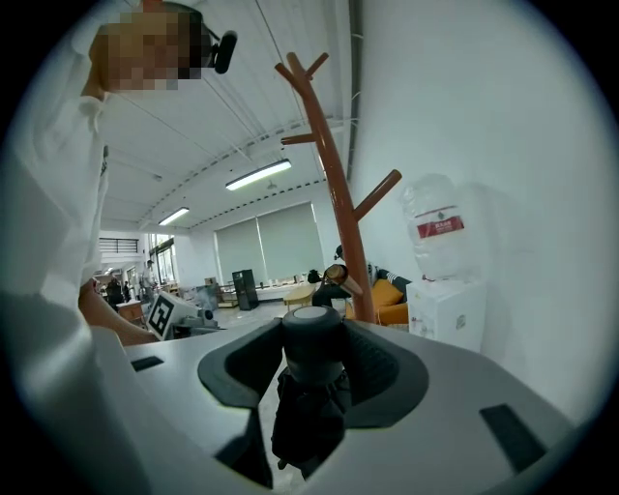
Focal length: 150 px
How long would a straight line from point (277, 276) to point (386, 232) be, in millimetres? 2996 mm
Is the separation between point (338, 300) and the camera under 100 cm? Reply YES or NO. NO
